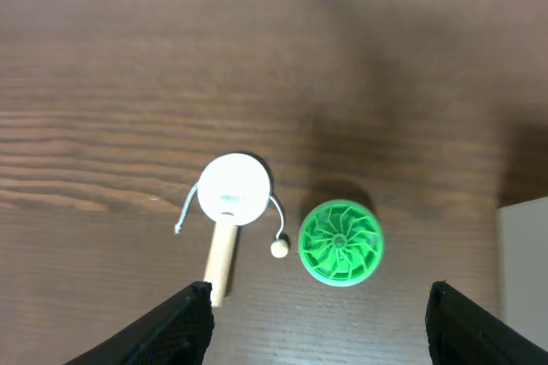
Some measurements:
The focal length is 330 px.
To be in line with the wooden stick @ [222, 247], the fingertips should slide 5.9 cm to the left.
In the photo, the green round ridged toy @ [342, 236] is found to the right of the gripper.
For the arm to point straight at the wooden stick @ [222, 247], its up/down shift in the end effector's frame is 6.1 cm down.
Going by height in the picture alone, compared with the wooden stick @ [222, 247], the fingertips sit lower.
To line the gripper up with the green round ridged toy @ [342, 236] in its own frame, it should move 1.8 cm to the right and 4.4 cm down.
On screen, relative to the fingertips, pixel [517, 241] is higher.
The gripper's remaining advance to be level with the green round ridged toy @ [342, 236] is 9.4 cm.
